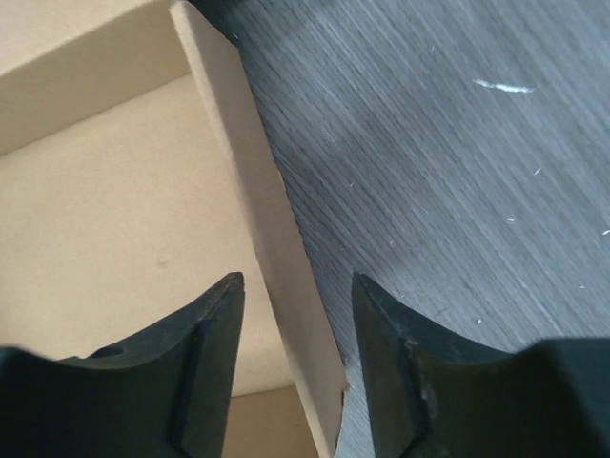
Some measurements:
(1) Give the pixel coordinates of any upright tray wall.
Solution: (x=250, y=200)
